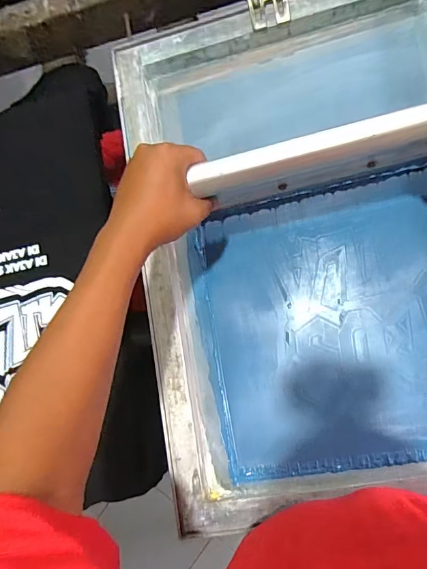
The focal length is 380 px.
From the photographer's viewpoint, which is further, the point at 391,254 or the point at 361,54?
the point at 361,54

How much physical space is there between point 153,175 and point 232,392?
271 mm

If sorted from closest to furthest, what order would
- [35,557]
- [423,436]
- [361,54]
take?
[35,557] < [423,436] < [361,54]

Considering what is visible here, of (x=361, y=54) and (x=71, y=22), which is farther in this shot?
(x=71, y=22)

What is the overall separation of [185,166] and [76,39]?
0.423 meters

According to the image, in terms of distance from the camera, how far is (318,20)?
0.584m

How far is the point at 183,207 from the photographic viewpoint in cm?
40.0

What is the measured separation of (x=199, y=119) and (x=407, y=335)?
0.414 meters

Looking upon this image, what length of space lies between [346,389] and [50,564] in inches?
14.19

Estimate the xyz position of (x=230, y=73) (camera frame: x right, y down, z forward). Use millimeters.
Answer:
(32, -285, 622)

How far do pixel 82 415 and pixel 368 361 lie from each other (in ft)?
1.105

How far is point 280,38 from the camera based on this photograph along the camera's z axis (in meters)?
0.600

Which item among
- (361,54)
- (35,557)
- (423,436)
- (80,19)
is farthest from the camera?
(80,19)

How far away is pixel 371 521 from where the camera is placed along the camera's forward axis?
0.295 m

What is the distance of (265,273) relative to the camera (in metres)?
0.523

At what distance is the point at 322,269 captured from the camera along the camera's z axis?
0.502m

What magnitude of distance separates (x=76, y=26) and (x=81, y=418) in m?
0.617

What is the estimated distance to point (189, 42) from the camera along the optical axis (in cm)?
61.8

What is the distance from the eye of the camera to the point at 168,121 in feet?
2.038

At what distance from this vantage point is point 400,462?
0.409 m

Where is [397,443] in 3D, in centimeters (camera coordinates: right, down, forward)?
(22.5, 19.4, 41.5)

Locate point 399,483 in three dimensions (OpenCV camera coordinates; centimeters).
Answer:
(21.3, 22.8, 38.1)

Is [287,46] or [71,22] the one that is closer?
[287,46]
